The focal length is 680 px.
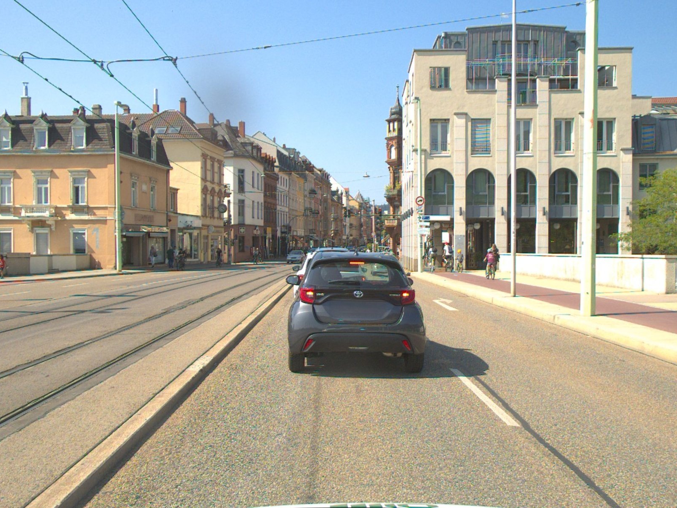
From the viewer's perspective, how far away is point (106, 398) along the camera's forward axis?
6.69 m

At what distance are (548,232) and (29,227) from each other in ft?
122

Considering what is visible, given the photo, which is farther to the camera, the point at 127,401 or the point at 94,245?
the point at 94,245

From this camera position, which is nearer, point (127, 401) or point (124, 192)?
point (127, 401)

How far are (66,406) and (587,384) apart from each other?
574 cm

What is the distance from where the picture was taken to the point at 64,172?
164 feet

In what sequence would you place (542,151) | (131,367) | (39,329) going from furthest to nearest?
(542,151), (39,329), (131,367)

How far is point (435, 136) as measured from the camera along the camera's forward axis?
5329cm

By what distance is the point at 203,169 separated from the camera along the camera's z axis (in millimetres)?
70200

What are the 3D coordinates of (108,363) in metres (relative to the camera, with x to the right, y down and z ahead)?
(-2.97, 1.35, 8.89)

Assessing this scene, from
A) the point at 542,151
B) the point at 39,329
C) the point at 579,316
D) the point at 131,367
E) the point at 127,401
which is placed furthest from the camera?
the point at 542,151

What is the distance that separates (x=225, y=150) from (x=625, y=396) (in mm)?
71967

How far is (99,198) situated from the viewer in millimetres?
49600

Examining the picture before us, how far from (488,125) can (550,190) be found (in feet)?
20.2

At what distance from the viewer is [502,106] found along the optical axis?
47043 mm

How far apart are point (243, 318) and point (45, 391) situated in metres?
7.37

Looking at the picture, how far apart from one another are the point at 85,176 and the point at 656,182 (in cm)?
3875

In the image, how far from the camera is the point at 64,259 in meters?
46.1

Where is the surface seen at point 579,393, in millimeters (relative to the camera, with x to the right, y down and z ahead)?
(2645, 1462, 7484)

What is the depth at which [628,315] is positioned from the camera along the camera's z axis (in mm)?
14273

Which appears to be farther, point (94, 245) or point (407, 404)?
point (94, 245)

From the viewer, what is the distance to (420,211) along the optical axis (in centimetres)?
4376

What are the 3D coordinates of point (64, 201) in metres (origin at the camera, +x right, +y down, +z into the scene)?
(-19.92, -3.62, 49.95)
